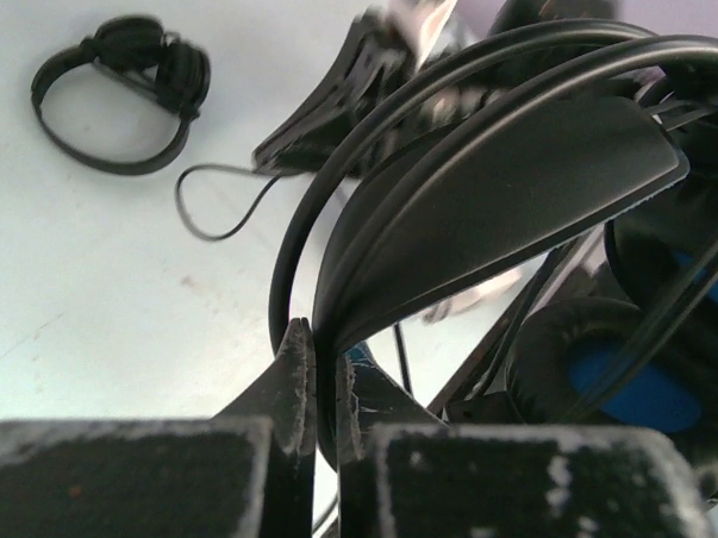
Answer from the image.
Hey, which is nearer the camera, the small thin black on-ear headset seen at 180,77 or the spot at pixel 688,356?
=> spot at pixel 688,356
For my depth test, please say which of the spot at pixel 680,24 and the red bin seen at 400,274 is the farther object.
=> Red bin not found.
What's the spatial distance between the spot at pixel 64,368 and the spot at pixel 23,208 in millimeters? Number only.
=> 155
